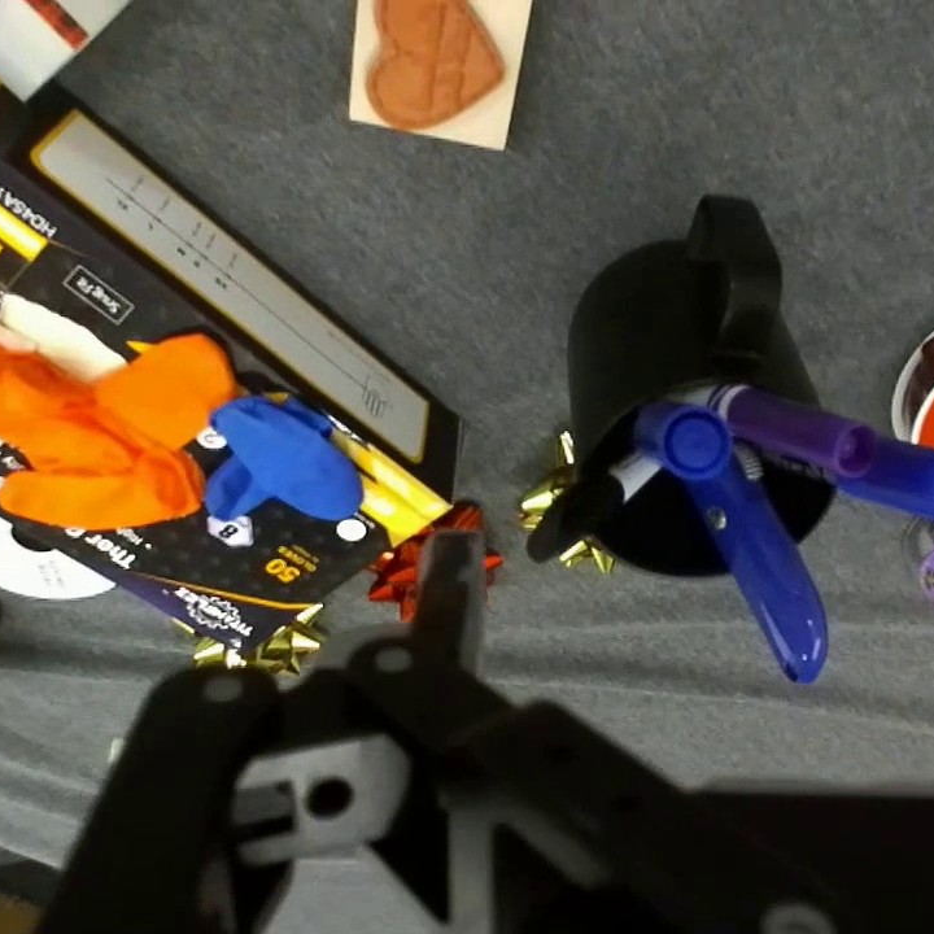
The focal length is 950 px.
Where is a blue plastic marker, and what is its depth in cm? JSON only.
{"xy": [929, 481], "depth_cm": 21.2}
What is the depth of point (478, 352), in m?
0.40
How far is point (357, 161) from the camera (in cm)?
34.2
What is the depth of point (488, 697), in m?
0.11
